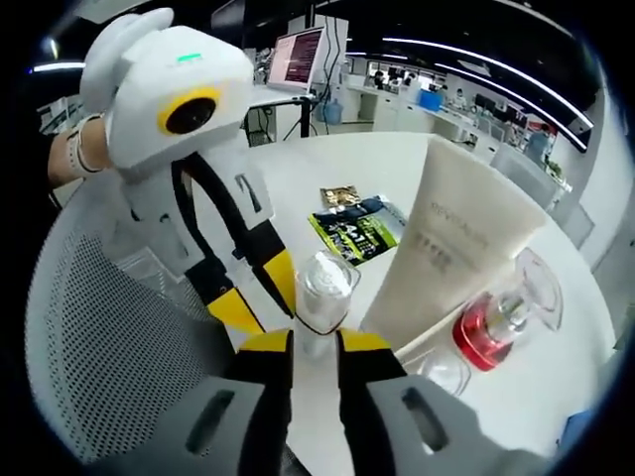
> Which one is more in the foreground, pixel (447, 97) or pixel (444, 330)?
Pixel (444, 330).
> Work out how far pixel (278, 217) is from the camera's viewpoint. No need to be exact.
31 cm.
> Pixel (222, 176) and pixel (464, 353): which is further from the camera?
Pixel (222, 176).
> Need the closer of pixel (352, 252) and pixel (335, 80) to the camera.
Pixel (352, 252).
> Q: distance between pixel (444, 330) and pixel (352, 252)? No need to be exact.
19 cm.
